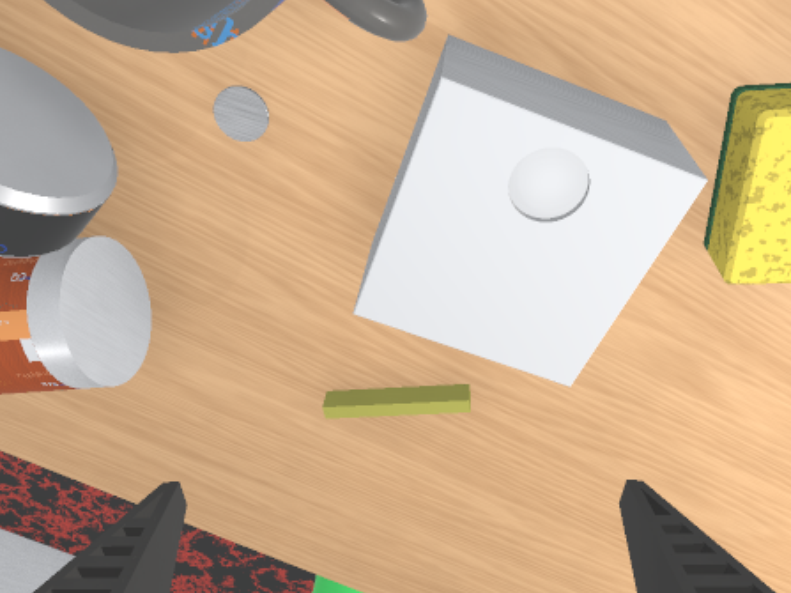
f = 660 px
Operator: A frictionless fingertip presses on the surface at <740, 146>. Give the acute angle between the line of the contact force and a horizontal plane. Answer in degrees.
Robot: 0
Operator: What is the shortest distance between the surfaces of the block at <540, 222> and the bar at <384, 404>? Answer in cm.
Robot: 6.2
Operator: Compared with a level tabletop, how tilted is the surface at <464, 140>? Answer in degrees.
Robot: 0
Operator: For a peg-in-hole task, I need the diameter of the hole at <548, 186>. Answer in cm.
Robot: 2.7
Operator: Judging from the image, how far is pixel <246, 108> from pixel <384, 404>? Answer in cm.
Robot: 16.2
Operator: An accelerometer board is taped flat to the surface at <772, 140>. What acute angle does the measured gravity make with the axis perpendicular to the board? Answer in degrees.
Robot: 0
